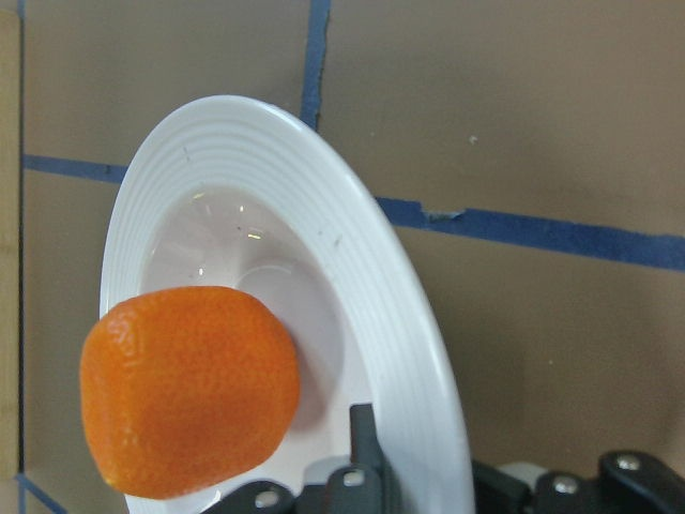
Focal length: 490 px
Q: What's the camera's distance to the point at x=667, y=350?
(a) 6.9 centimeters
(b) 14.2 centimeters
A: (b)
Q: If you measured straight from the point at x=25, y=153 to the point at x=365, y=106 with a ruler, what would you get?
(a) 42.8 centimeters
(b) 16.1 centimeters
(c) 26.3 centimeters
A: (c)
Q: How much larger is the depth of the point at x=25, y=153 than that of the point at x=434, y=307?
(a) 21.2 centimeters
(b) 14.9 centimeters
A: (b)
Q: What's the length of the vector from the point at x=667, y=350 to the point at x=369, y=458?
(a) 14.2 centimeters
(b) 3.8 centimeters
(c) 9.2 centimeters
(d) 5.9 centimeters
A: (c)
